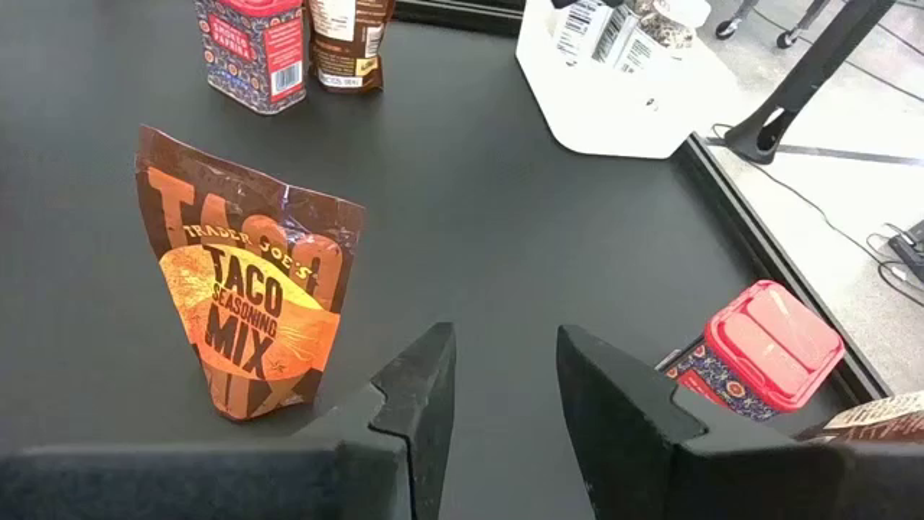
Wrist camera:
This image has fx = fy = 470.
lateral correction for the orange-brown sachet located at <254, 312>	left
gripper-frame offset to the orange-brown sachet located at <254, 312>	left: 91 mm, down: 26 mm, forward: 65 mm
